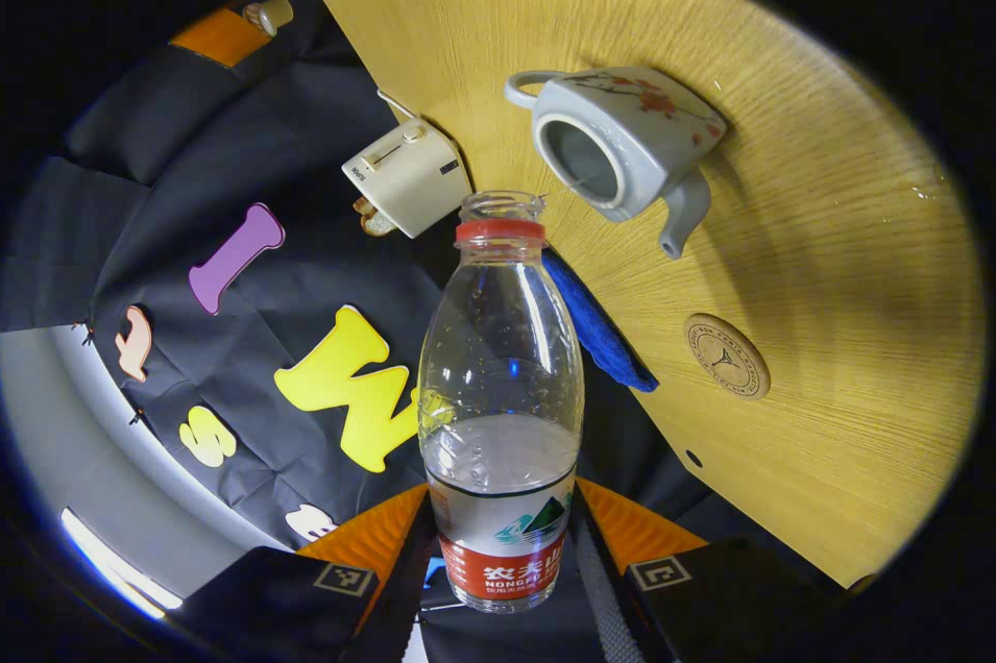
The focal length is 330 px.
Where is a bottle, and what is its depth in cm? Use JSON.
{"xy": [500, 360], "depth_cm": 9.6}
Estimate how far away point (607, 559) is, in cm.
7.6
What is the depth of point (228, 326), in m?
0.599
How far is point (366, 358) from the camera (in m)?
0.603
